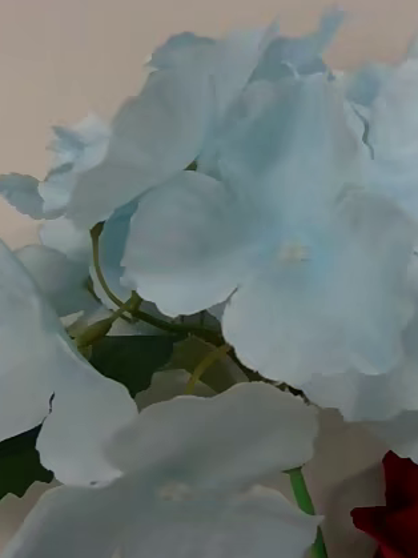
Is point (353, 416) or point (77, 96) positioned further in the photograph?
point (77, 96)

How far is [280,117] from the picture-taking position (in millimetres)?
87

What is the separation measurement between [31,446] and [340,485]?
0.105m

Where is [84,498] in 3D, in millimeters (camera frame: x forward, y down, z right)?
(85, 36, -21)

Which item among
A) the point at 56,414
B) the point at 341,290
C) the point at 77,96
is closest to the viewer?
the point at 341,290

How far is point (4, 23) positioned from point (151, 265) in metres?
0.199

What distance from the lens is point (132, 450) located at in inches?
3.34

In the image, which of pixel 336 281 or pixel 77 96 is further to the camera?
pixel 77 96

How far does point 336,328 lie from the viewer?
72mm

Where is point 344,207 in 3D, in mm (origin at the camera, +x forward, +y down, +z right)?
(78, -11, 20)

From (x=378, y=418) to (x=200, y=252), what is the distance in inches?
1.49

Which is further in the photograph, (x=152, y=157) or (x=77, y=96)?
(x=77, y=96)

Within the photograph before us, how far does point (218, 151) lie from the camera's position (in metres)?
0.089

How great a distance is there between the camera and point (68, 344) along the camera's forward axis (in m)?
0.093

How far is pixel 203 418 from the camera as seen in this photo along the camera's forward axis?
8.2cm

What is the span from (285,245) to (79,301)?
11.1cm

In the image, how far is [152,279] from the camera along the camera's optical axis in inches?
3.20

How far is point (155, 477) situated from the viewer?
0.295 feet

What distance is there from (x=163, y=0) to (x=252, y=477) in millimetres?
218

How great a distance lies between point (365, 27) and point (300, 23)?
0.097 ft

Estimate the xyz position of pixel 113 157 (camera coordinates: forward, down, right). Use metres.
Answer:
(0.076, -0.017, -0.014)

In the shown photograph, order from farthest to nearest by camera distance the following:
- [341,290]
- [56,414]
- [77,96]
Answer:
[77,96] > [56,414] > [341,290]

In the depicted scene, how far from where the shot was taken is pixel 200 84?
0.274 ft
